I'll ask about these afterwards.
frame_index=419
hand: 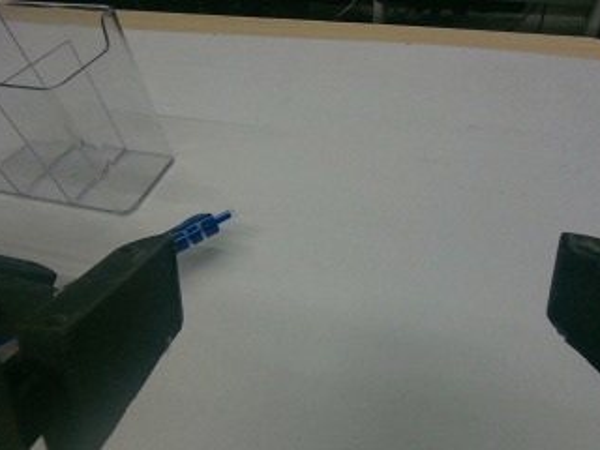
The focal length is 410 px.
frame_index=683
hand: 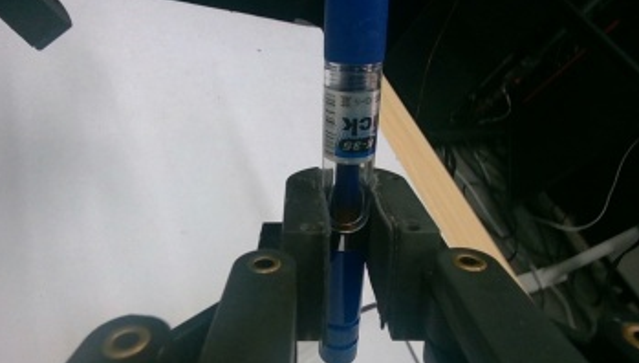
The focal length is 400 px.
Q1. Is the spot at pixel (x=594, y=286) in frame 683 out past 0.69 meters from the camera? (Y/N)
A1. Y

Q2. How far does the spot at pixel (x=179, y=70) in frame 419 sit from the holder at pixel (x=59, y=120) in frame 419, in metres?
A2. Around 0.198 meters

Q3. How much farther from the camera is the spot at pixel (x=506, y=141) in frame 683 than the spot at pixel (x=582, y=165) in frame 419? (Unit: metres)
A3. 1.473 meters

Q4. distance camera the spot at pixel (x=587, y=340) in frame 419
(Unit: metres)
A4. Around 0.078 meters

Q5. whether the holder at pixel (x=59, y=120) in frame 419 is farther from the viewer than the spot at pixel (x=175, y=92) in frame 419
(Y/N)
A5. N

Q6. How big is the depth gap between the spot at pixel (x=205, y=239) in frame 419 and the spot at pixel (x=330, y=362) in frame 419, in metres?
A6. Around 0.057 meters

